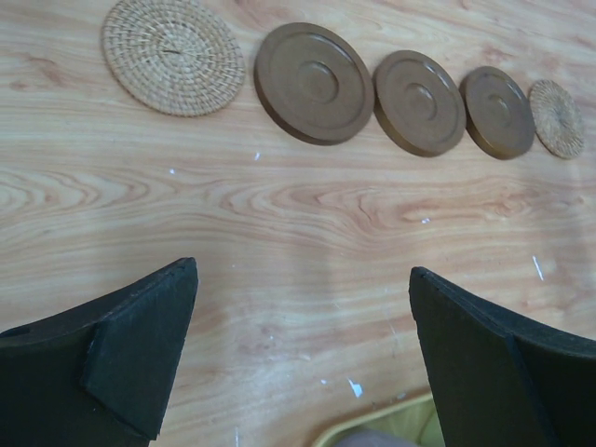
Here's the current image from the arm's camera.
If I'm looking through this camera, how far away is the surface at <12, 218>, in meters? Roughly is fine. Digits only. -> 0.21
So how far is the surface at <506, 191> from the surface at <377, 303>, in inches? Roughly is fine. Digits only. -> 8
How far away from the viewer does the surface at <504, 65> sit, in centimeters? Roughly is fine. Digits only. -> 44
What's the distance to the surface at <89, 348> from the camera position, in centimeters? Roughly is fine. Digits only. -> 8
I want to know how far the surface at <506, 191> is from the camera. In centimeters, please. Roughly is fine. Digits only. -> 39
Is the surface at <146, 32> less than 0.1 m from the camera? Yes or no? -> no
